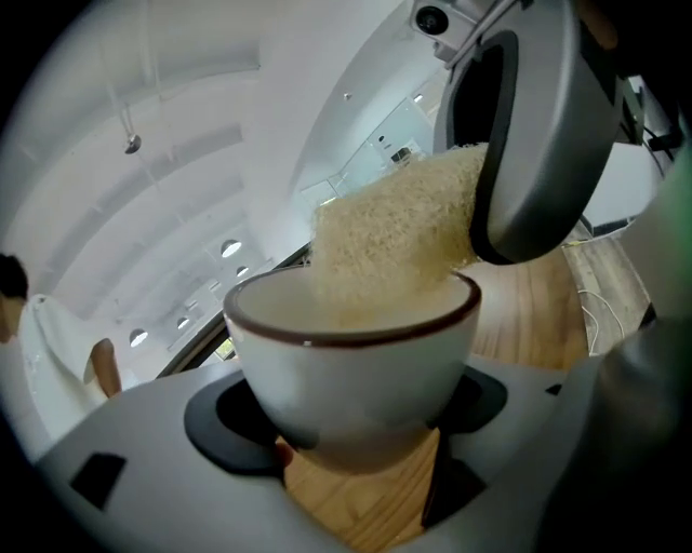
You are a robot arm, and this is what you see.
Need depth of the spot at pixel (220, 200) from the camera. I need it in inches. 113.2 in
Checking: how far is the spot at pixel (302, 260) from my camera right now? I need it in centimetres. 60.5 cm
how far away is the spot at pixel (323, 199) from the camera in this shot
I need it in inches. 145.9 in
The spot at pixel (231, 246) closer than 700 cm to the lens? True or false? True
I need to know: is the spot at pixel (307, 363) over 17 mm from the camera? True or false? True
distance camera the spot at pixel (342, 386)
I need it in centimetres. 4.2 cm
